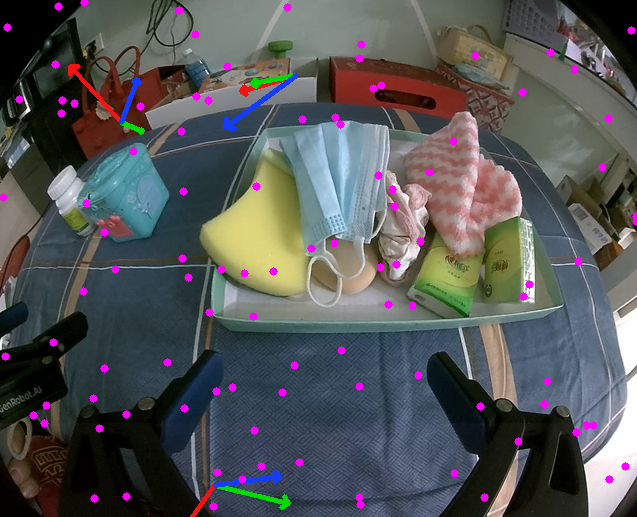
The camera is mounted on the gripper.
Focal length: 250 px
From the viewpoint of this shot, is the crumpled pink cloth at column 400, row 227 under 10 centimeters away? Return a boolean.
False
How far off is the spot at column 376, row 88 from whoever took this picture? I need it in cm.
Approx. 41.1 centimeters
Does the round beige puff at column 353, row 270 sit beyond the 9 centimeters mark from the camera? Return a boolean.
True
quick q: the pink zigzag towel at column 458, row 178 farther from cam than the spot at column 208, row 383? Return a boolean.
True
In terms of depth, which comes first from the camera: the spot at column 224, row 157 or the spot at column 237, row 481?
The spot at column 237, row 481
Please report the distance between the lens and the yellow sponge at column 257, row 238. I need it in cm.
Approx. 14.8 centimeters
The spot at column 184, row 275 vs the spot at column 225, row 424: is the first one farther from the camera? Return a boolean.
True
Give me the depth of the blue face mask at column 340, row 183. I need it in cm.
Approx. 14.2 centimeters
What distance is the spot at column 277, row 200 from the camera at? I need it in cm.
Approx. 15.9 centimeters
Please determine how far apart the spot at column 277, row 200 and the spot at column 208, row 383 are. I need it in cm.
Approx. 12.2 centimeters
